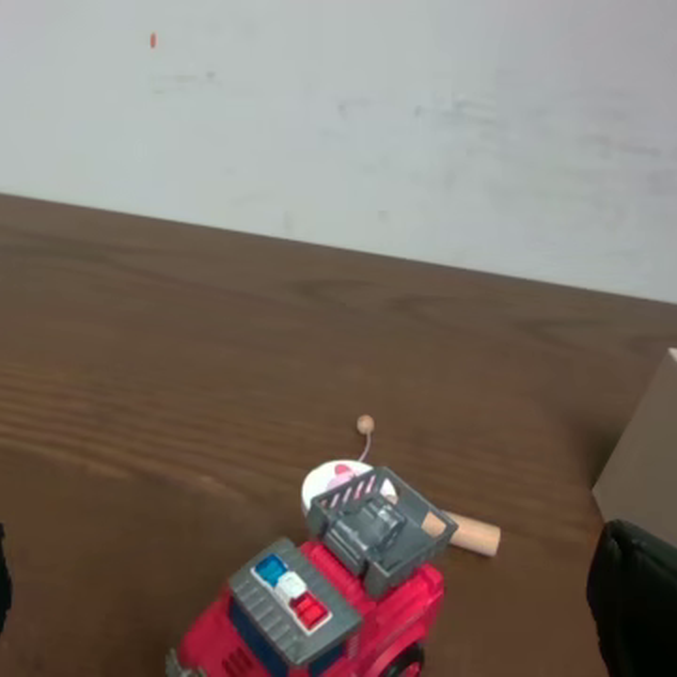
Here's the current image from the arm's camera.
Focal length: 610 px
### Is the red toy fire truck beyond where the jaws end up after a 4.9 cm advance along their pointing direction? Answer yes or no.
Yes

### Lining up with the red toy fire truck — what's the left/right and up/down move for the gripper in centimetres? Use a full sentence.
The end effector points straight at the red toy fire truck after shifting 1.2 cm to the right and 9.2 cm down.

